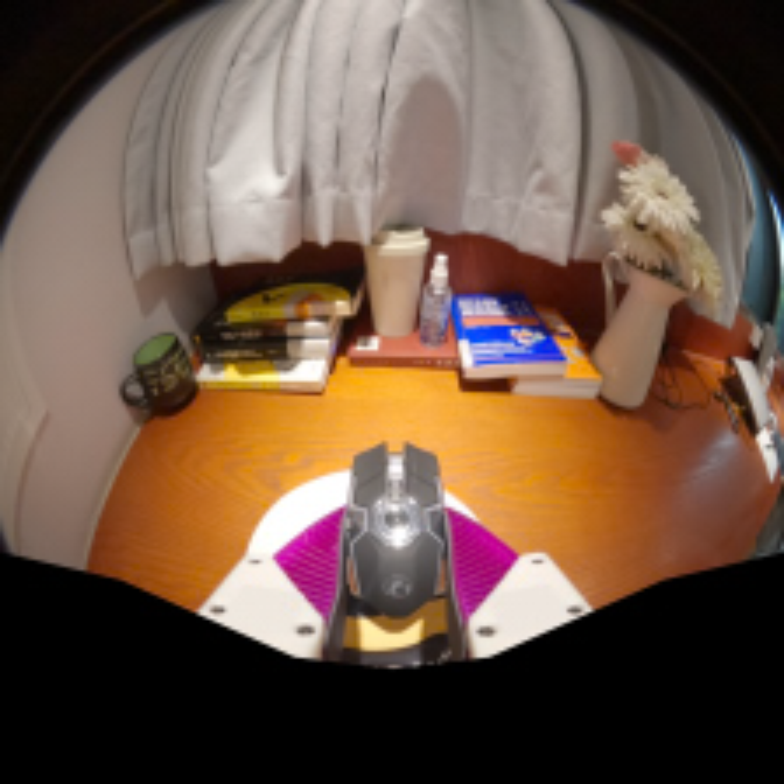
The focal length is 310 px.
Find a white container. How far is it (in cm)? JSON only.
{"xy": [397, 257], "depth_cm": 37.5}
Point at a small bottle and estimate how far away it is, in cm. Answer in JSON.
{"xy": [435, 299], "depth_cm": 40.1}
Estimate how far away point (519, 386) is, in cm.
40.5
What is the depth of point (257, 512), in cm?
28.0
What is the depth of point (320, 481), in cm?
31.0
